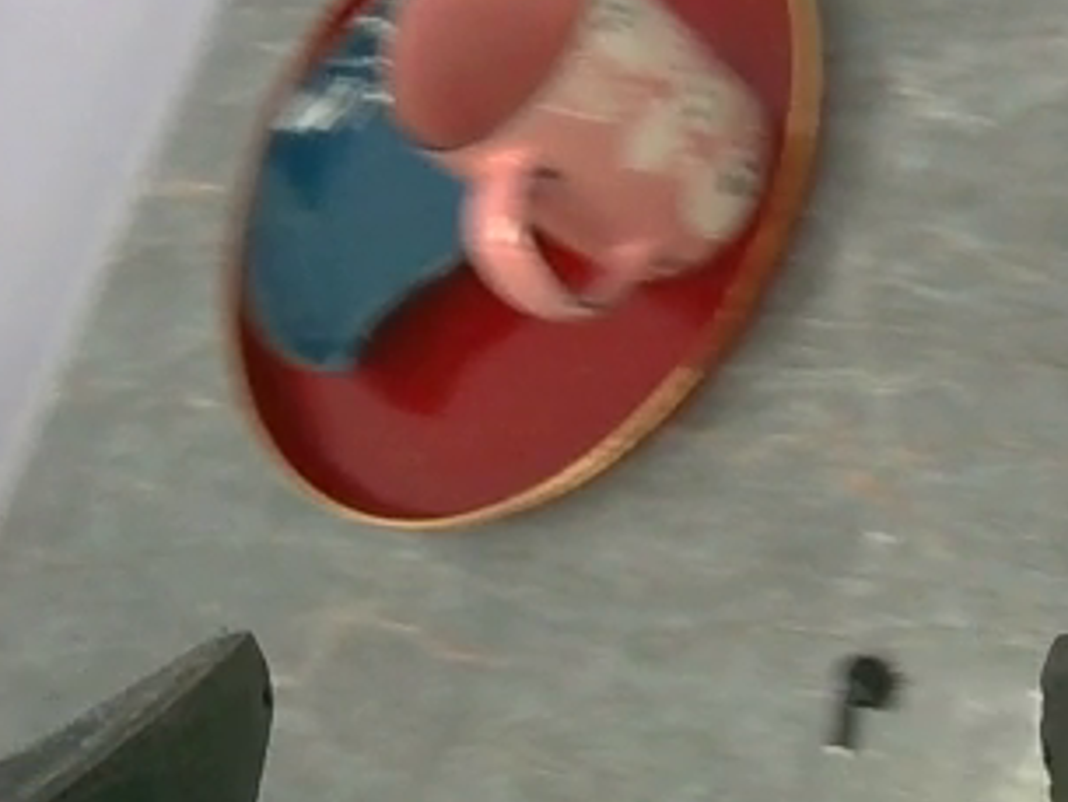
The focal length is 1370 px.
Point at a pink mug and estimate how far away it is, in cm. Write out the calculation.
Pixel: (600, 134)
Edges: (464, 206), (670, 11)
Span in the image = sqrt((670 - 464)^2 + (206 - 11)^2) = 284 px
True span ≈ 9.4 cm
Distance = focal length * true span / span in the image = 1370 * 9.4 / 284 = 45.3 cm
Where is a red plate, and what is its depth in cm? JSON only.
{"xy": [484, 408], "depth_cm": 54.9}
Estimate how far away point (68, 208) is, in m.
0.79
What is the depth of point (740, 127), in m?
0.48
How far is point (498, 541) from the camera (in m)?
0.53
